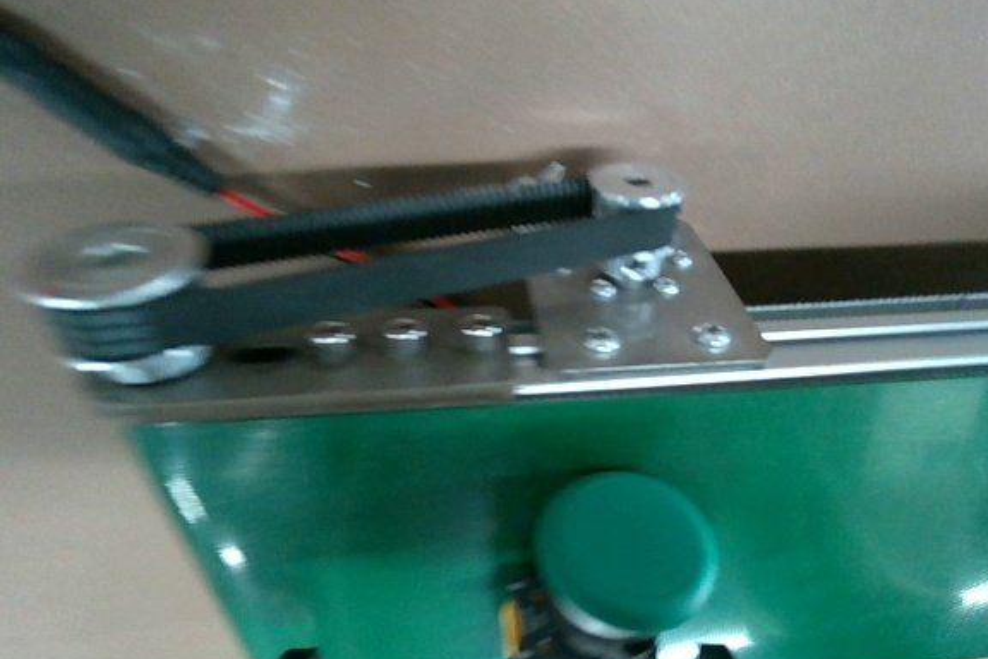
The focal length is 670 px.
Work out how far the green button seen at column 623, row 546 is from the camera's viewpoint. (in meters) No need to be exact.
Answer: 0.15 m
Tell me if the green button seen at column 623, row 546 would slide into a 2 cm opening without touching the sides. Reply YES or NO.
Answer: NO
